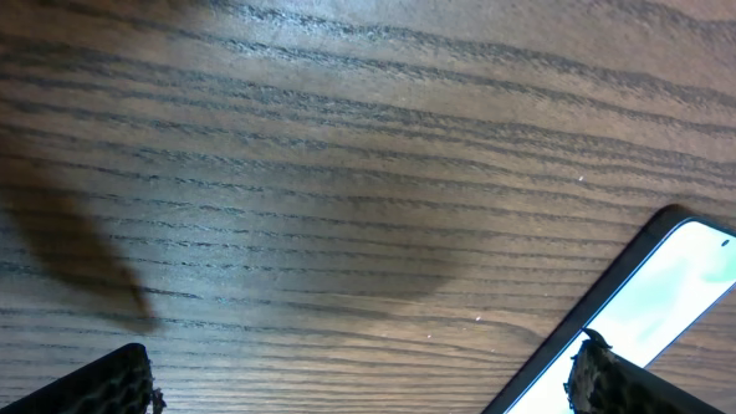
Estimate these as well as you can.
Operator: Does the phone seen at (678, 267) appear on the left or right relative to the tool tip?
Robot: right
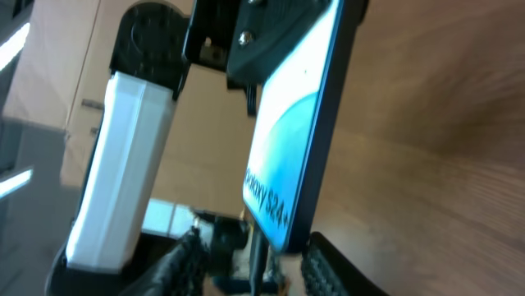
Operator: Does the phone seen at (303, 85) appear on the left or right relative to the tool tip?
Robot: right
